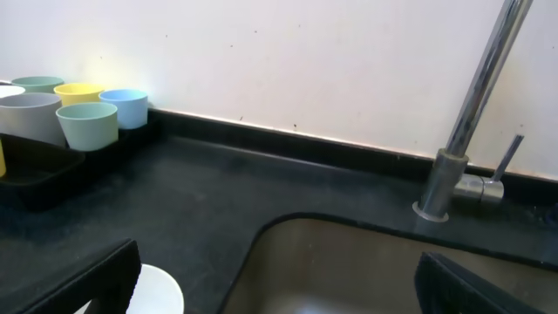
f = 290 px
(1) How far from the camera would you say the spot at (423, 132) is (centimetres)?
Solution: around 46.8 cm
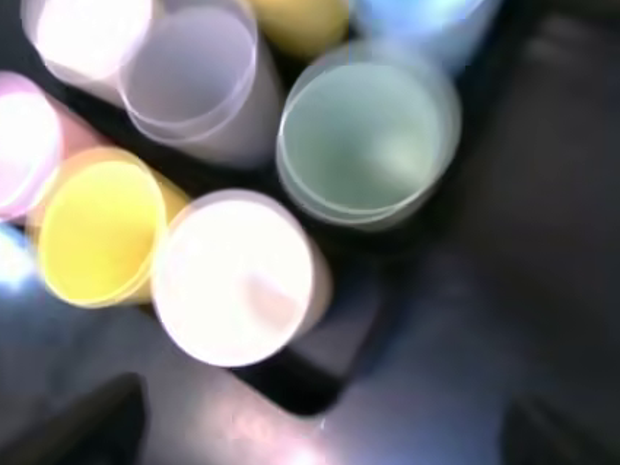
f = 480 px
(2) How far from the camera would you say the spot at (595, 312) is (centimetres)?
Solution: around 25.4 cm
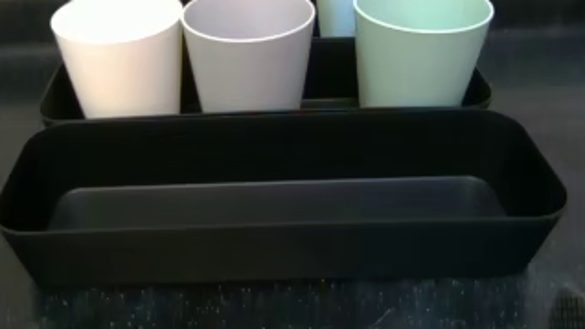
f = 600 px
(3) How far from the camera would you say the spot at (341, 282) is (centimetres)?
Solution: around 30.2 cm
